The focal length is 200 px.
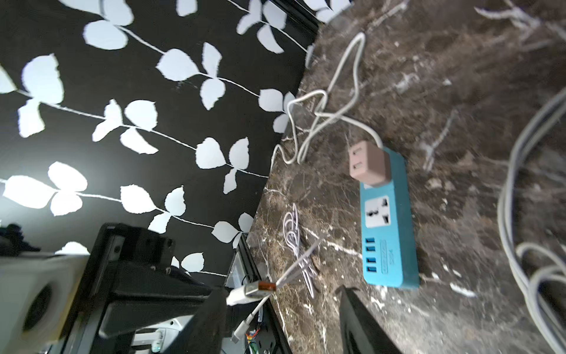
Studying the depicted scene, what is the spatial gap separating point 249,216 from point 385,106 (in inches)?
22.14

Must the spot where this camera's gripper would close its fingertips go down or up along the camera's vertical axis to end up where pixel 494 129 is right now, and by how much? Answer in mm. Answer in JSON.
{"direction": "up", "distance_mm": 99}

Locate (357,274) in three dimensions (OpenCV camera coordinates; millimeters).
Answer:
(110, 123, 283)

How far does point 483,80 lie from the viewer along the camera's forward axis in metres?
0.213

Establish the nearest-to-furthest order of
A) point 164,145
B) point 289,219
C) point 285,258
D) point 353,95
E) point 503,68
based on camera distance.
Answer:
point 503,68 < point 353,95 < point 285,258 < point 289,219 < point 164,145

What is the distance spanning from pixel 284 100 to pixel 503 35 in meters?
0.549

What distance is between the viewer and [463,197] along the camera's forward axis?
20.1 cm

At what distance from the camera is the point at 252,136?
0.683 metres

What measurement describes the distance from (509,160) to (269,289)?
235mm

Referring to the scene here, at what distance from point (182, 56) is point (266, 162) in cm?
38.5

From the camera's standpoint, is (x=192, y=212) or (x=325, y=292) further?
(x=192, y=212)

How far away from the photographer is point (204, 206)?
2.218 feet

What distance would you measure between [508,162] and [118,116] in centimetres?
75.5

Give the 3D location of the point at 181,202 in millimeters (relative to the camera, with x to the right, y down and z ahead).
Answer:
(-321, 62, 647)

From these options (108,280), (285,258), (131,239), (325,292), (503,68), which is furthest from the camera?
(285,258)

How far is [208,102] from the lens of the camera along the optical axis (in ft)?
2.004

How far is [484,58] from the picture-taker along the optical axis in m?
0.217

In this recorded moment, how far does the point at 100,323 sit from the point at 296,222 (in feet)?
1.157

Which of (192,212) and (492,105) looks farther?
(192,212)

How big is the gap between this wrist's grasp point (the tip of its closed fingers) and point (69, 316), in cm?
16.1

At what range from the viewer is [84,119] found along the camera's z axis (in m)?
0.513

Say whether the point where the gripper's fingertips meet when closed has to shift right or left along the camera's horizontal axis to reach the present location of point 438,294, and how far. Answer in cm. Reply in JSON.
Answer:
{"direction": "right", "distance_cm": 15.8}

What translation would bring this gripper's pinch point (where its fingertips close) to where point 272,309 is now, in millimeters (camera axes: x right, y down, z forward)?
(-17, 212, 346)

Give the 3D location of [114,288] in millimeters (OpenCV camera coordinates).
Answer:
(-123, 73, 147)

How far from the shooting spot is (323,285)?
0.333 meters

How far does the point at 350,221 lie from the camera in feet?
1.046

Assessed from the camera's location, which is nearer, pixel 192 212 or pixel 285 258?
pixel 285 258
